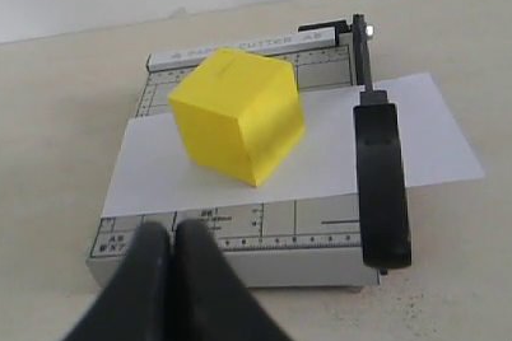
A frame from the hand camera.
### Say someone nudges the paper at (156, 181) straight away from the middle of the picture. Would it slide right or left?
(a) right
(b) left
b

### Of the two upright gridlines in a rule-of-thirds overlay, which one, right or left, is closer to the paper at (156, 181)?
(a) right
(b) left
b

